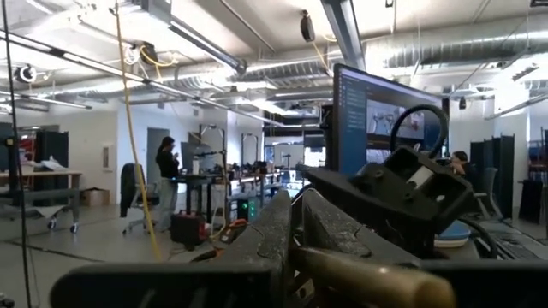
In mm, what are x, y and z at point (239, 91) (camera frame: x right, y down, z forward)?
(-616, -1082, 4632)

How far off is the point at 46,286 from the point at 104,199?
2.805 metres

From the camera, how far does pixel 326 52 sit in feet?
12.321

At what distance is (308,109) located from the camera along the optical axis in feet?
15.031

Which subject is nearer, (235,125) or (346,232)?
(346,232)

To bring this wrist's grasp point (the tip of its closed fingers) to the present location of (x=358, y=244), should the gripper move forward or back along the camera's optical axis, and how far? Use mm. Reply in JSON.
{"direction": "back", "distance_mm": 46}

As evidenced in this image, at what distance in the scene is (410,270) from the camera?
0.128ft

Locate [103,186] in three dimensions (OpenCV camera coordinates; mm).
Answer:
(-3076, 523, 4885)

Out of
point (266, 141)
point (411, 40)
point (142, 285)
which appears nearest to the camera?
point (142, 285)

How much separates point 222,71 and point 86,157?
2999 mm

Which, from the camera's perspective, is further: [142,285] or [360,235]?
[360,235]

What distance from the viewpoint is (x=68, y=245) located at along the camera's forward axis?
3172 millimetres

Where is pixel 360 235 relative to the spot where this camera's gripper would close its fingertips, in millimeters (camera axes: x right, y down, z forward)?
(10, 0, -42)

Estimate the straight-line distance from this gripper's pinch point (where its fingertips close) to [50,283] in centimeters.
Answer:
315.0

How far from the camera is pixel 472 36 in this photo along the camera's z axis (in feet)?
10.637

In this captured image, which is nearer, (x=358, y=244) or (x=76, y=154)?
(x=358, y=244)

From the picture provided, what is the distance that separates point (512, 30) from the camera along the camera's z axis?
312.3 centimetres

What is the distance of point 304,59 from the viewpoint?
3.866 metres

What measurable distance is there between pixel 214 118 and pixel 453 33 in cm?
354.7

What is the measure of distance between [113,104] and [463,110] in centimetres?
608.2

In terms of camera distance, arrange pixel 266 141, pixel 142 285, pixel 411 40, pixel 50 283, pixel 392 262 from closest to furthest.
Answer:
1. pixel 142 285
2. pixel 392 262
3. pixel 50 283
4. pixel 411 40
5. pixel 266 141

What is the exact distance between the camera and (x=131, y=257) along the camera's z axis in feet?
9.498

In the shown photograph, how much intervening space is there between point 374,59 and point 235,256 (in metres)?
3.889

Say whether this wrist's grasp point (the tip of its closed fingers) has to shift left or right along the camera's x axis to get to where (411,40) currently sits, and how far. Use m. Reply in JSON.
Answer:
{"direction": "right", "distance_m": 1.676}

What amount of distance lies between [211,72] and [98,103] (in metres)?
2.417

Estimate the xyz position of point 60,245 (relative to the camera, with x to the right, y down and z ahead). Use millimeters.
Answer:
(-2499, 1025, 3168)

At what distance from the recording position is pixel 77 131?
4.960m
